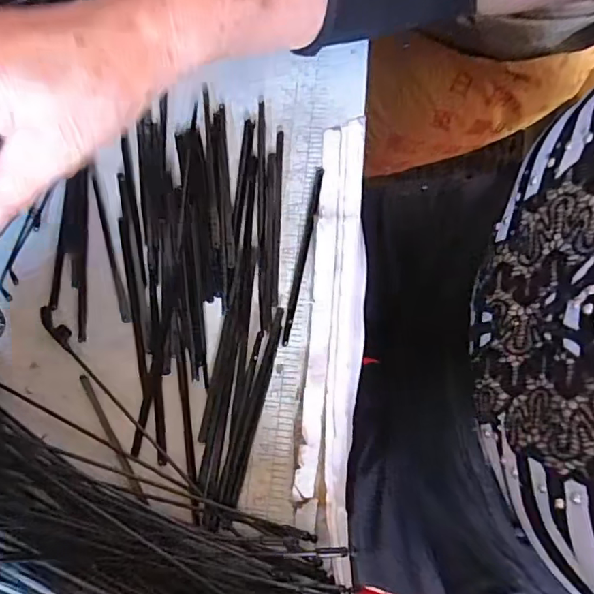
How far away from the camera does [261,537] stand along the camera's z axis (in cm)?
23.0

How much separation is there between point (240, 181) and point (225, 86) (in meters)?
0.060

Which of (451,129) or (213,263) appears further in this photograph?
(451,129)

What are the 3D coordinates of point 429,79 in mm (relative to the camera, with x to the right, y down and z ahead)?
(150, -252, 655)

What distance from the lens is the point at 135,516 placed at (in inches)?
9.04

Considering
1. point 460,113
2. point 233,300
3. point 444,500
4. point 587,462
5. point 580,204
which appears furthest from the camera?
point 460,113

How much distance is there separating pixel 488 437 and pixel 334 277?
0.353ft

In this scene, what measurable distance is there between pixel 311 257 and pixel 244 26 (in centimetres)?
11.2

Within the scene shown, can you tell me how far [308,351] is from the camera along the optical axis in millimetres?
262

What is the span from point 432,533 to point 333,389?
169 millimetres

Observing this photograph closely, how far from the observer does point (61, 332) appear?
26.2 centimetres

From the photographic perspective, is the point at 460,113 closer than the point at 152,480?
No

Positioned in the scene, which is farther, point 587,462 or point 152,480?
point 152,480

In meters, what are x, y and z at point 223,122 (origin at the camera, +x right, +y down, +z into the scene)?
(-0.043, -0.098, 0.302)

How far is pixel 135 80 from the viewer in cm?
21.6

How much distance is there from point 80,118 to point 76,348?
114 millimetres

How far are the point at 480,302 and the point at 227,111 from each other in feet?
0.568

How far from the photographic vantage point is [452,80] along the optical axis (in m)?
0.659

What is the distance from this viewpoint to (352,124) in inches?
11.97

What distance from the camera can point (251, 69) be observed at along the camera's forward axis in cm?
30.8

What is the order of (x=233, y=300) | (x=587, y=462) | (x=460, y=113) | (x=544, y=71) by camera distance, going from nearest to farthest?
1. (x=587, y=462)
2. (x=233, y=300)
3. (x=544, y=71)
4. (x=460, y=113)

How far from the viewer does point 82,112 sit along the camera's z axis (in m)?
0.206

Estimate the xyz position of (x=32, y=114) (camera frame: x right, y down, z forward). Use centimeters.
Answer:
(-10.3, -7.1, 19.9)
